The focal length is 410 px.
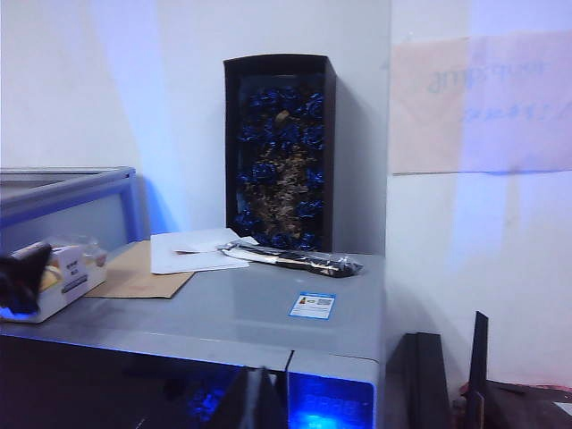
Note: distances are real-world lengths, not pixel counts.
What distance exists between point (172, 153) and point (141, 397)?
0.707m

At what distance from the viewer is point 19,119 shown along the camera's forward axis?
1083mm

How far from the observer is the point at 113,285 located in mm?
545

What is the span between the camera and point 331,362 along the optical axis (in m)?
0.371

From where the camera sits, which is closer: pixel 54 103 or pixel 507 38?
pixel 507 38

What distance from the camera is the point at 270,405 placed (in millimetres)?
81

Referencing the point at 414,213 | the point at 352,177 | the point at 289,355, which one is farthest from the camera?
the point at 352,177

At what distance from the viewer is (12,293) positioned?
348 mm

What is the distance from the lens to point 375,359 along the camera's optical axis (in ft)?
1.219

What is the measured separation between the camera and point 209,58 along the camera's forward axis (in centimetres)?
93.3

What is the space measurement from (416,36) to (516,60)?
0.158 metres

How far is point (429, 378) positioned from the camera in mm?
642

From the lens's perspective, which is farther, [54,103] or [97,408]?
[54,103]

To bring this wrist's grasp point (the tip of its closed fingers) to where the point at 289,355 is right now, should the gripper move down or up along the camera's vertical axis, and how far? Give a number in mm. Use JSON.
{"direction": "down", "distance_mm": 97}

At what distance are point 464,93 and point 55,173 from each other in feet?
3.150

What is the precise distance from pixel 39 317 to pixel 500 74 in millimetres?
721

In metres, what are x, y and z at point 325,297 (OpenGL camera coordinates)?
(0.042, -0.103, -0.497)

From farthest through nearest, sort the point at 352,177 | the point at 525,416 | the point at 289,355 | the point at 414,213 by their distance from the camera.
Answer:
1. the point at 352,177
2. the point at 414,213
3. the point at 525,416
4. the point at 289,355

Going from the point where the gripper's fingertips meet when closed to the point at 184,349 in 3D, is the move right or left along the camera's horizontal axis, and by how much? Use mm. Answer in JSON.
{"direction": "left", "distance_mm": 95}

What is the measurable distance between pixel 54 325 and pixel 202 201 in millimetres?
594

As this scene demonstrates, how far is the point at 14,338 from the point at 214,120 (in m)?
0.650

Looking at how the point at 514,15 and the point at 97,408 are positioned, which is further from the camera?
the point at 514,15

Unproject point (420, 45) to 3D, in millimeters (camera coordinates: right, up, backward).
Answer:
(209, 272, -661)

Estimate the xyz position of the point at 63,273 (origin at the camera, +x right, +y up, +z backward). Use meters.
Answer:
(-0.265, -0.071, -0.477)

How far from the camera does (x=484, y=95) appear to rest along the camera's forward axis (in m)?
0.657

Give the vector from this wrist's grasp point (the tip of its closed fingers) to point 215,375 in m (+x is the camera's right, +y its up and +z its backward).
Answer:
(-0.061, -0.114, -0.285)

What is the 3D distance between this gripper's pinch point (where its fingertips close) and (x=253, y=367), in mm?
286
